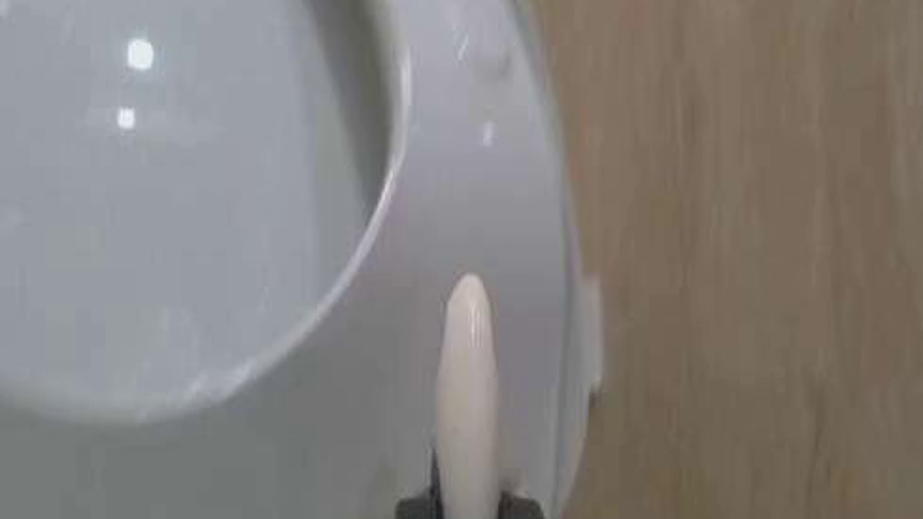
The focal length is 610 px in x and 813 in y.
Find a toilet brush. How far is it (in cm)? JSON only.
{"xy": [470, 410], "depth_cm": 18.0}
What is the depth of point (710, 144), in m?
0.543
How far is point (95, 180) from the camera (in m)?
0.259
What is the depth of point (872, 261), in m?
0.436
